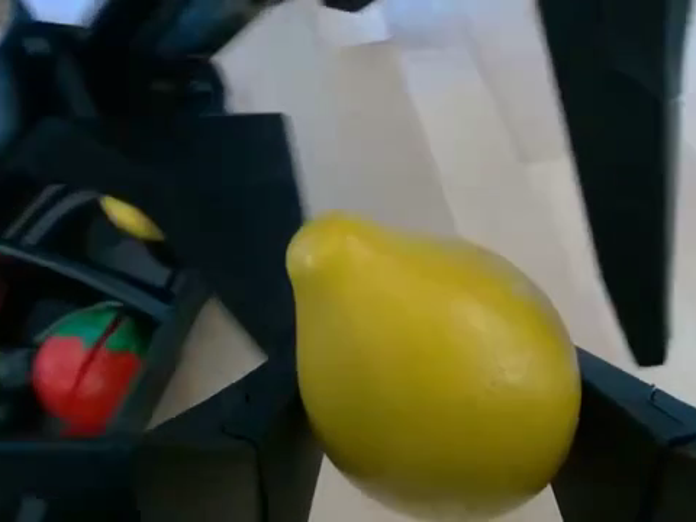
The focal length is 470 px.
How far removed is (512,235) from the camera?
0.788 ft

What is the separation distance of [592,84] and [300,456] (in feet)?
0.24

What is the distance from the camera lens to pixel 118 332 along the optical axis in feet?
0.65

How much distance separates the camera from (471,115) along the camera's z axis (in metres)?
0.28

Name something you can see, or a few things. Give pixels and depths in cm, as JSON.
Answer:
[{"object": "lemon", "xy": [428, 369], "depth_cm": 7.0}]

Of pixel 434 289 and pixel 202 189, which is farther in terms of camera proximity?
pixel 202 189

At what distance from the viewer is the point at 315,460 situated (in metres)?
0.09

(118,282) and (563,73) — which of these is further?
(118,282)

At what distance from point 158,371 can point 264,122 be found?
10.4cm

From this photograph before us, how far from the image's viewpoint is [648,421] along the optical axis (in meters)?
0.06

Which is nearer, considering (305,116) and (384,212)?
(384,212)

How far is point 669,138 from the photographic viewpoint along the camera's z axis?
6.5 centimetres

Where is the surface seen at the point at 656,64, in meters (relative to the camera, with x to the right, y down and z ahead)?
(0.043, -0.027, 0.061)

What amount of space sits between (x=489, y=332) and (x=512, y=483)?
0.02 metres

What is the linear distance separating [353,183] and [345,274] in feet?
0.63

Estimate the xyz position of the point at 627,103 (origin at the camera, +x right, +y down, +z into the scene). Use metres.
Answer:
(0.040, -0.023, 0.064)

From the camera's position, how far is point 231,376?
223 millimetres

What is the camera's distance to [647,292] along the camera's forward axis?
74mm
